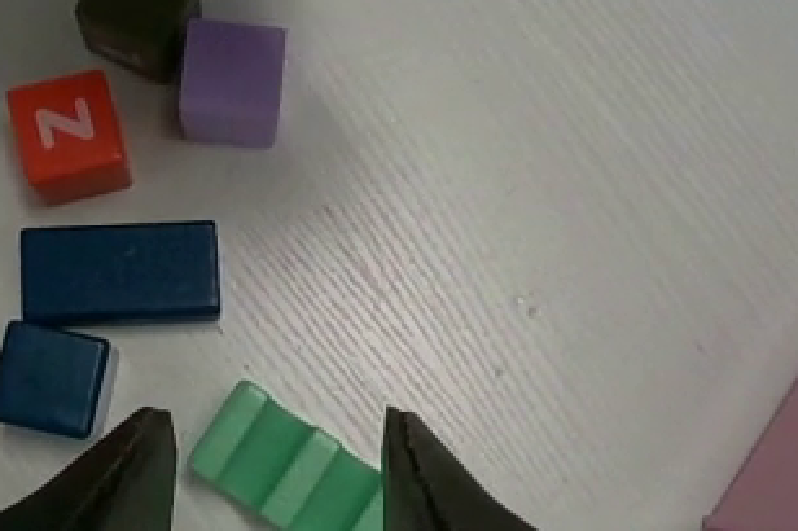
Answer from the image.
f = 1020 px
What should the robot do to move the blue block at column 148, row 270 to where the lilac block at column 234, row 60 is? Give the distances along the camera's left/right, up/down and forward/back. Measure in mm. Use signs: + is right and down and forward.
+26, -63, -4
Does the lilac block at column 234, row 60 have a width smaller than 70 millimeters? Answer yes or no.
Yes.
Would a finger opening of 12 millimeters be too small for the blue block at column 148, row 270? Answer yes or no.
Yes.
